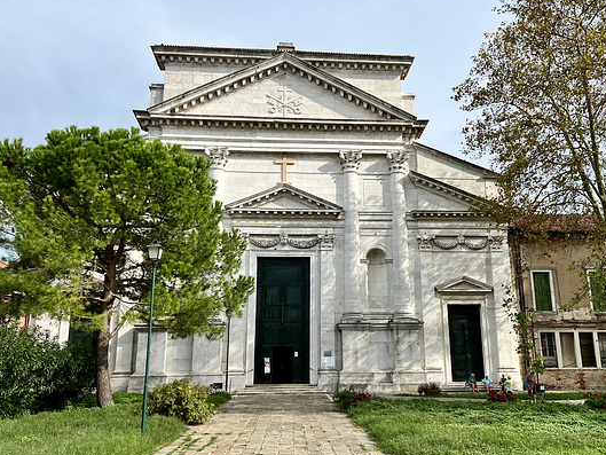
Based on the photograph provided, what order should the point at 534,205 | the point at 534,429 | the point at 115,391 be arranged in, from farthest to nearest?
the point at 115,391, the point at 534,205, the point at 534,429

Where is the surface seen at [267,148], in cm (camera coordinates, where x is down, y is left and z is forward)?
(-391, 174, 2558)

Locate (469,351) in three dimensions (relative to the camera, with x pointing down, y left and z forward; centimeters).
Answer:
(593, -796, 2433)

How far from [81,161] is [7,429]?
255 inches

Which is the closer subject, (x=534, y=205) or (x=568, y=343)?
(x=534, y=205)

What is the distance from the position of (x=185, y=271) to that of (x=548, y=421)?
32.8ft

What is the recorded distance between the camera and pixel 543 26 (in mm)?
18260

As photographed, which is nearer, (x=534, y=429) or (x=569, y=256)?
(x=534, y=429)

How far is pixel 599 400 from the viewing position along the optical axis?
15277mm

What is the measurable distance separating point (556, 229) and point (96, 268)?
20.4 metres

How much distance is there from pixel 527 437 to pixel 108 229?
11.7 metres

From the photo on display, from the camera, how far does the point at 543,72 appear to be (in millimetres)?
18272

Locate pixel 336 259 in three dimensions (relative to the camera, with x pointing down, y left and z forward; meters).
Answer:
(1.55, -1.61, 24.84)

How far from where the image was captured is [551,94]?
18303mm

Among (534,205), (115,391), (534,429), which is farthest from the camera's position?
(115,391)

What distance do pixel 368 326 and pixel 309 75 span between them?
41.6ft

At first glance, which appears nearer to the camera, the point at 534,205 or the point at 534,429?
the point at 534,429

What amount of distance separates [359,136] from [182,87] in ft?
31.6

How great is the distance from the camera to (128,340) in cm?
2328

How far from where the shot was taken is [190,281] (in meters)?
14.9

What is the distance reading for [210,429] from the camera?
42.6 ft

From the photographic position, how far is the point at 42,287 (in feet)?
43.5

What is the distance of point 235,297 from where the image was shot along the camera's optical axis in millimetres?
15998
